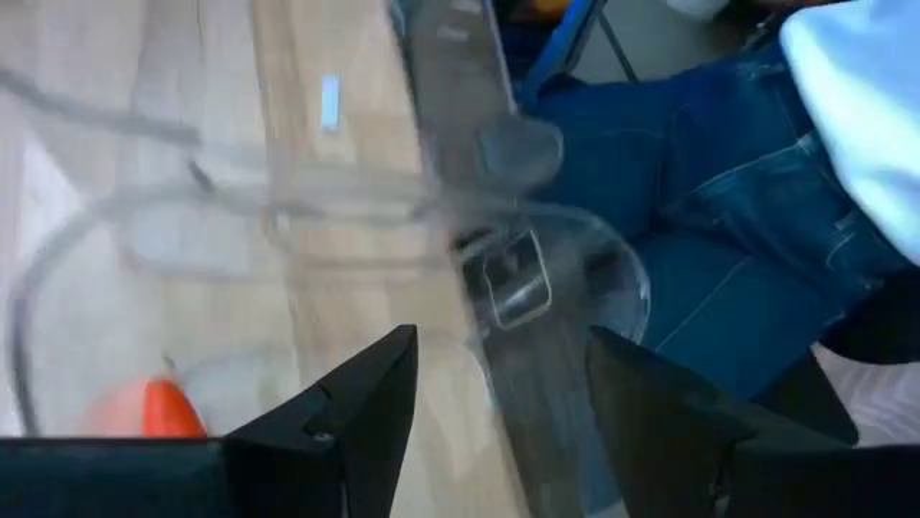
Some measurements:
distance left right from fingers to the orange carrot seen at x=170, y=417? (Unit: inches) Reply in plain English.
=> To be in line with the orange carrot seen at x=170, y=417, the fingertips should slide 4.6 in left.
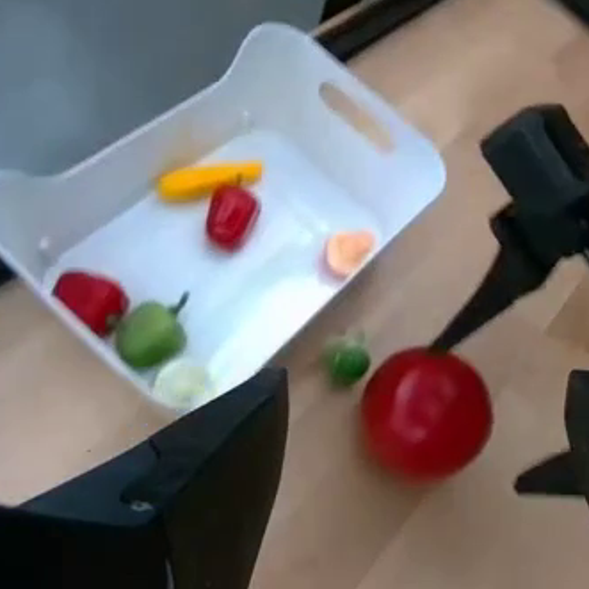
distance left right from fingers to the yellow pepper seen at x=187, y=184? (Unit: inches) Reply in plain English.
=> To be in line with the yellow pepper seen at x=187, y=184, the fingertips should slide 4.9 in left.
